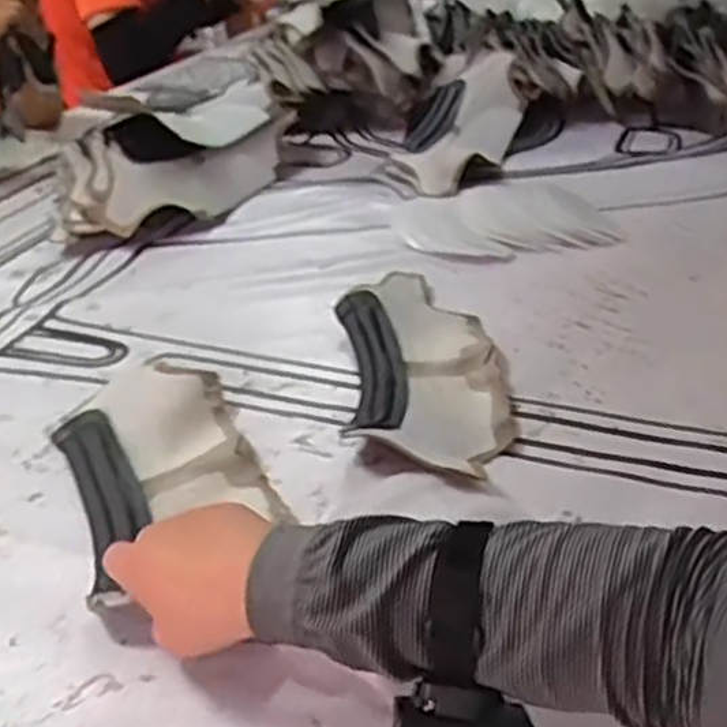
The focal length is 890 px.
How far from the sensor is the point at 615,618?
400 millimetres

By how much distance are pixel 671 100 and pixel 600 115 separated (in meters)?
0.116

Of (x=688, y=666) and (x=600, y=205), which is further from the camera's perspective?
(x=600, y=205)

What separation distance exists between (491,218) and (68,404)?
0.548 meters

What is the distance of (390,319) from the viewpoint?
0.872 metres

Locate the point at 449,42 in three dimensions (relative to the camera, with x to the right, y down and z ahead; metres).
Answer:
(0.149, -0.550, 1.530)

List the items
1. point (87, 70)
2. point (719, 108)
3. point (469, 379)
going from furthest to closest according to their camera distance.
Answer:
1. point (87, 70)
2. point (719, 108)
3. point (469, 379)

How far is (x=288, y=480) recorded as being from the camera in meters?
0.701

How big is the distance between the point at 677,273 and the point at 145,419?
60.2 cm

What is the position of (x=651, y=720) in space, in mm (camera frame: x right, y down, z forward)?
(136, 169, 410)

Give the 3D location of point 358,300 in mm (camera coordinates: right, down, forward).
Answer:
(-5, -63, 895)

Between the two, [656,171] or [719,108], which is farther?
[719,108]

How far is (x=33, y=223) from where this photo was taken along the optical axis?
121.0 centimetres

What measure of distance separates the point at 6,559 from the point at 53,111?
47.13 inches

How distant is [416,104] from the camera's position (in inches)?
57.63

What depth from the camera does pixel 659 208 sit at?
1.140 metres

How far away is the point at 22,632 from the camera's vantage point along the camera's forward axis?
585 millimetres

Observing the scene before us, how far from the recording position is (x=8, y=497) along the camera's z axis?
2.315ft

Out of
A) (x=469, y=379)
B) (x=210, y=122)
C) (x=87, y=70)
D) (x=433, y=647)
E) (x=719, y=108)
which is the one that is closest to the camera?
(x=433, y=647)

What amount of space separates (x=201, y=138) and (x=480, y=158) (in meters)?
0.389

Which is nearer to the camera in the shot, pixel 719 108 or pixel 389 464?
pixel 389 464

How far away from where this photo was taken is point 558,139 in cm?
144.5

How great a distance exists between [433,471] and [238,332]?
1.189 ft
